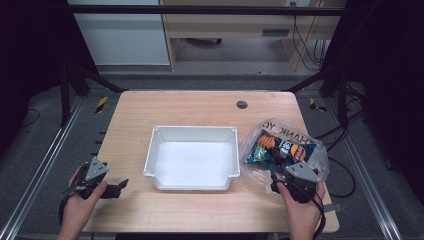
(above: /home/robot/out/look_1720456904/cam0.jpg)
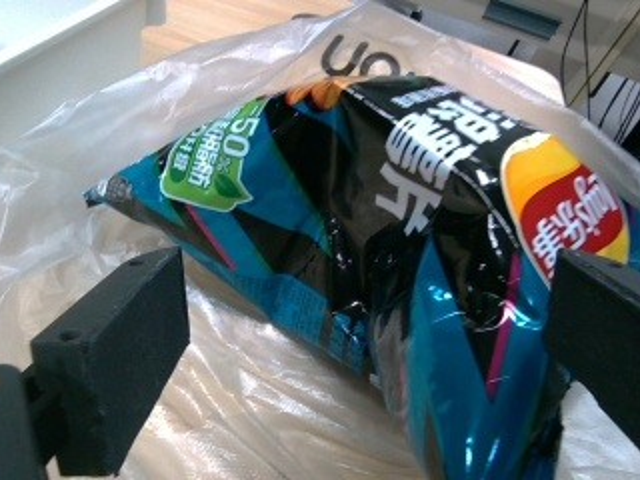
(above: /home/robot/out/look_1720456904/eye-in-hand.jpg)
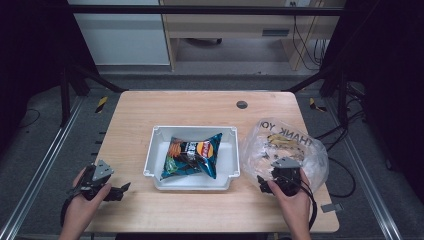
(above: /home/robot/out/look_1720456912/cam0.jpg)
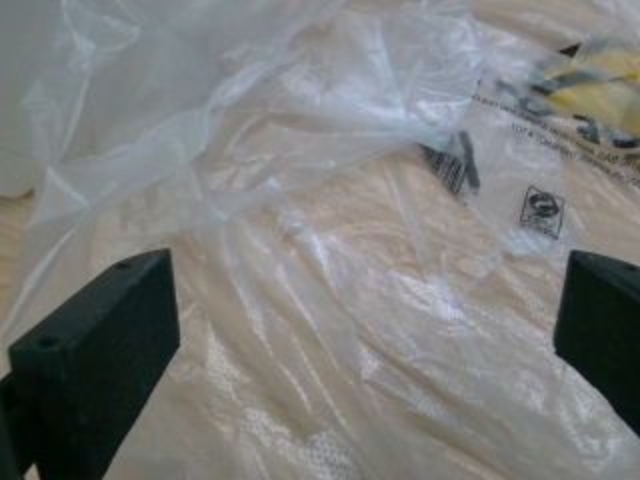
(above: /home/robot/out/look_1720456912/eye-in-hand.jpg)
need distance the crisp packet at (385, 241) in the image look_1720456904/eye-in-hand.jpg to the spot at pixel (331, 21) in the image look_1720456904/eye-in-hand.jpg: Around 14.5 cm, point to point.
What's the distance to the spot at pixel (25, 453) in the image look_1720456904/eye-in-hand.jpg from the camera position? That's 4.8 cm.
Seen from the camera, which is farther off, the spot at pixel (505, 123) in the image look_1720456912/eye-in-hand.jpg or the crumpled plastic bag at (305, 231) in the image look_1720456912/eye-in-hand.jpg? It would be the spot at pixel (505, 123) in the image look_1720456912/eye-in-hand.jpg.
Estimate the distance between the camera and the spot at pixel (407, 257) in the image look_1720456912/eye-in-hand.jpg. It's 14.5 cm away.
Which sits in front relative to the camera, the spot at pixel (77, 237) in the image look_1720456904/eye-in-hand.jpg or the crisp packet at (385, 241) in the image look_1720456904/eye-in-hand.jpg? the crisp packet at (385, 241) in the image look_1720456904/eye-in-hand.jpg
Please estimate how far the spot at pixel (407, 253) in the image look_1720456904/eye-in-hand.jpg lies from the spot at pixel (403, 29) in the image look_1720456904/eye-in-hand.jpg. I get 18.4 cm.
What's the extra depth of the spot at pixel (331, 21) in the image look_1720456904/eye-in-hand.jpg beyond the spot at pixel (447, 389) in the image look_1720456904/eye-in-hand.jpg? Close to 12.1 cm.
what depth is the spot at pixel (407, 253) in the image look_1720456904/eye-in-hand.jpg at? It's about 13.3 cm away.
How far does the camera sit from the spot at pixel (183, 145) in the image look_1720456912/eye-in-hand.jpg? It's about 14.1 cm away.
